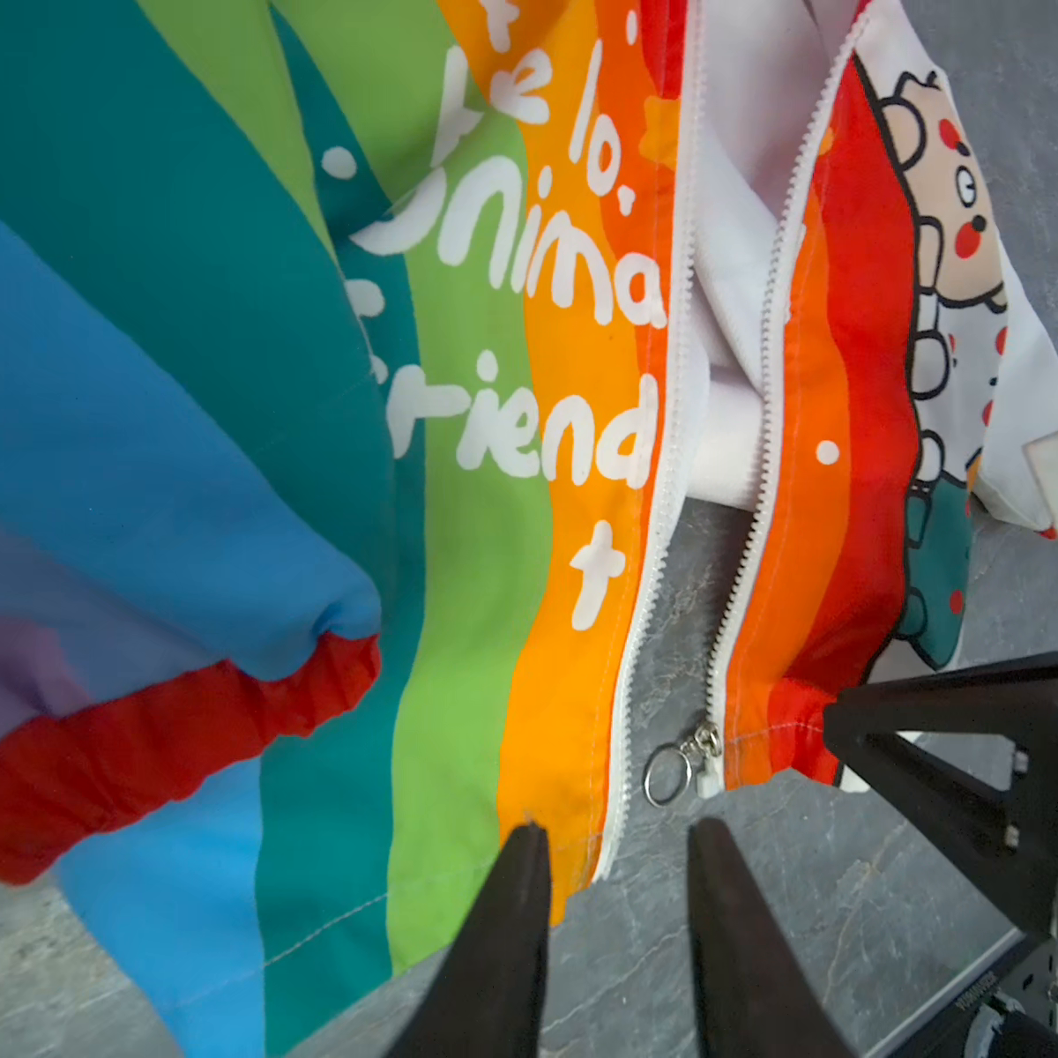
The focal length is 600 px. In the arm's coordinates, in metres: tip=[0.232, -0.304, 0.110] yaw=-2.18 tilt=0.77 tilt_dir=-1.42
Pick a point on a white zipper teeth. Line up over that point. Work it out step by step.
White zipper teeth: at (670, 497)
Where the gripper would land: (429, 733)
Offset right in the image ≈ 0.071 m
Offset up in the image ≈ 0.061 m
Image right, in the arm's axes = (cos(yaw), sin(yaw)) = (cos(-2.18), sin(-2.18)) = (-0.572, -0.820)
Image up, in the arm's axes = (-sin(yaw), cos(yaw)) = (0.820, -0.572)
Move = offset right × image right + offset up × image up = 0.071 × (-0.572, -0.820) + 0.061 × (0.820, -0.572) = (0.009, -0.093) m
New position = tip + move = (0.232, -0.304) + (0.009, -0.093) = (0.241, -0.397) m
Distance to move = √(0.009² + (-0.093)²) = 0.093 m
Lined up before moving (within 0.02 m)? 0.093 ≥ 0.02, so no
